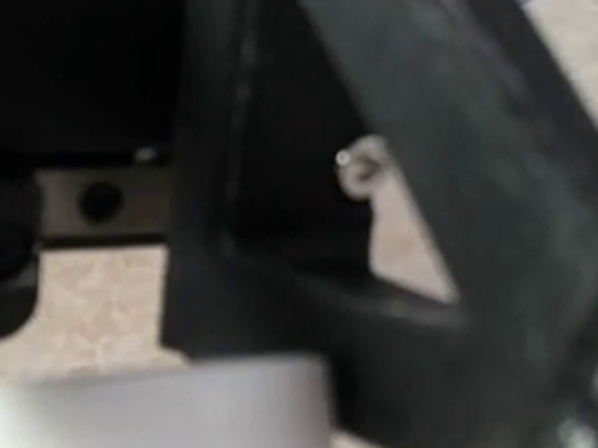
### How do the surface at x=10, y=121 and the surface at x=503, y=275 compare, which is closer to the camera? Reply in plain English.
The surface at x=503, y=275.

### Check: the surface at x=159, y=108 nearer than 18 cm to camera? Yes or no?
yes

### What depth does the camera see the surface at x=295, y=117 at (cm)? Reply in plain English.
Looks like 11.2 cm.

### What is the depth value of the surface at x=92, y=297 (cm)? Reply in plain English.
It's about 59.2 cm away.

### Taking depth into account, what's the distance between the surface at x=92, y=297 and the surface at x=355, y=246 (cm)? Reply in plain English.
About 48.7 cm apart.

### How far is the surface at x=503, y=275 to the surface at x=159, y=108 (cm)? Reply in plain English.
Looks like 6.8 cm.

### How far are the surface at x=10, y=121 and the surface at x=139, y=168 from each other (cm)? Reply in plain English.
They're about 2.0 cm apart.

